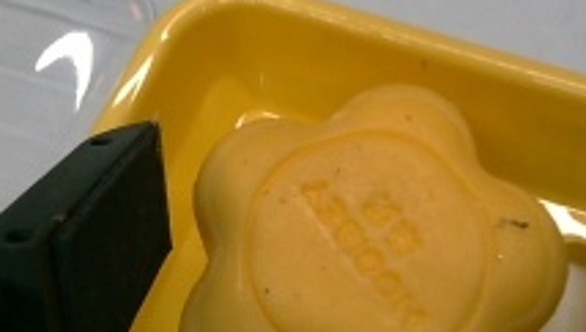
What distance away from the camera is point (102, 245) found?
0.078 meters

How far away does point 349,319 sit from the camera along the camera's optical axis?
0.087 m

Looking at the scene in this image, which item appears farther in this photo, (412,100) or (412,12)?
(412,12)

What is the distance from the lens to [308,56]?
0.128 meters

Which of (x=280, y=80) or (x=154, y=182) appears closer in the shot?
(x=154, y=182)

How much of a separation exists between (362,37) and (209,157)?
40mm

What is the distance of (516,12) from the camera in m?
0.159

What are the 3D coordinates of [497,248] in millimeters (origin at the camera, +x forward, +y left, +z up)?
(89, -31, -13)

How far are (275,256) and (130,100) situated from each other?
46 mm

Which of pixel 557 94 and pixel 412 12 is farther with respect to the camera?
pixel 412 12

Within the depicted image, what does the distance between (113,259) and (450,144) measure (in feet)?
0.182

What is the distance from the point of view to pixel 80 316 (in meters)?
0.073

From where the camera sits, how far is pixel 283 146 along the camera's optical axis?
0.326 feet

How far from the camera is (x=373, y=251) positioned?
91 mm

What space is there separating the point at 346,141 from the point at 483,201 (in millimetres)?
24

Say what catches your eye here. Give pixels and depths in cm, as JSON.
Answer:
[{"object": "flower-shaped yellow soap", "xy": [373, 281], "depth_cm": 8.9}]

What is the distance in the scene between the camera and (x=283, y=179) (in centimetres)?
9.6

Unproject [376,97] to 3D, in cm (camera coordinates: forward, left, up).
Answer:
(10.5, -1.5, 1.2)
